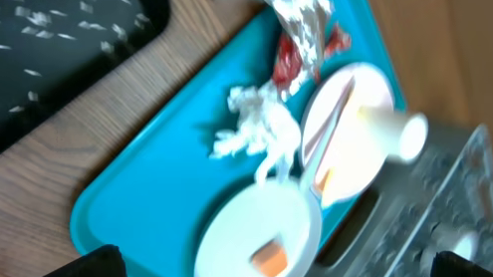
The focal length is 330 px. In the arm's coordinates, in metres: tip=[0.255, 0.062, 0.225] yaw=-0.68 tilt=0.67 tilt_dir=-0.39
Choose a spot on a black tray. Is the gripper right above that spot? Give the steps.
Black tray: pixel (10, 96)
Where the gripper would land: (110, 123)
Error right in the image ≈ -0.063 m
Error up in the image ≈ 0.029 m
Image right, in the arm's axes = (cos(yaw), sin(yaw)) = (cos(-0.68), sin(-0.68)) = (0.778, -0.629)
Image up, in the arm's axes = (-sin(yaw), cos(yaw)) = (0.629, 0.778)
Move = error right * image right + error up * image up = -0.063 * (0.778, -0.629) + 0.029 * (0.629, 0.778) = (-0.031, 0.062) m
New position = tip + move = (0.255, 0.062) + (-0.031, 0.062) = (0.224, 0.124) m
Length of the move = sqrt((-0.031)^2 + 0.062^2) = 0.069 m
Lined up (within 0.02 m)? 0.069 >= 0.02, so no
